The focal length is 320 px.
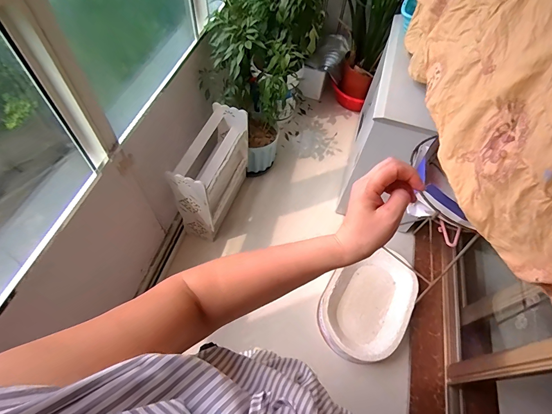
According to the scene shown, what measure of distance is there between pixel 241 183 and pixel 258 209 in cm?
17.2

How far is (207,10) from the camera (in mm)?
1380

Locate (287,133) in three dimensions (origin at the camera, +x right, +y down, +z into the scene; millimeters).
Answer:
(74, -475, 2073)

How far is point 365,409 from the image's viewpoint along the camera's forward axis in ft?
4.230

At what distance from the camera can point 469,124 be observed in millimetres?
705

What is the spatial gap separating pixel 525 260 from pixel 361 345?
34.37 inches

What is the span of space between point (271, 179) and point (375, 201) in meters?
1.517

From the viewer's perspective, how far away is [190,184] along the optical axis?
1.247 m

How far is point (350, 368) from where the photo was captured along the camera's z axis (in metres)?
1.365

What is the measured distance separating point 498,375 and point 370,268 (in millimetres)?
634

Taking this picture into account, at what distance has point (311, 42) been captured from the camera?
1733 millimetres

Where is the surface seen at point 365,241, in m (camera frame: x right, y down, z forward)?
(0.100, 0.038, 0.363)

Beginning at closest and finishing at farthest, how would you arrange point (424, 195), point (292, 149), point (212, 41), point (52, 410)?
point (52, 410)
point (424, 195)
point (212, 41)
point (292, 149)

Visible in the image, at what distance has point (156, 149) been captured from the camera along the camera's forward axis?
1.189m

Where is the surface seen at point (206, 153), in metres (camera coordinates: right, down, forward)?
(-0.311, -0.237, 1.431)

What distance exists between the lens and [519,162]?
0.593 metres

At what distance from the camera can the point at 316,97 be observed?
2.198 metres

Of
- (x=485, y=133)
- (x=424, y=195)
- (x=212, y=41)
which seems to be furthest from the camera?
(x=212, y=41)

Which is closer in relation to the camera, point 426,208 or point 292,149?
point 426,208

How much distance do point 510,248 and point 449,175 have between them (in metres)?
0.196

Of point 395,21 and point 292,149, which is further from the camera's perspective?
point 292,149

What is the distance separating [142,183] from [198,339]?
0.993 meters

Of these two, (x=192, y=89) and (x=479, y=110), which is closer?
(x=479, y=110)
